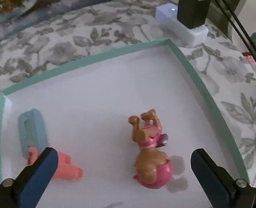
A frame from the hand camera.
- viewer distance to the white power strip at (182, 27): 249 mm
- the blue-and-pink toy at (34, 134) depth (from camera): 175 mm
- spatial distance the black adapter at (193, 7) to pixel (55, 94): 252 mm
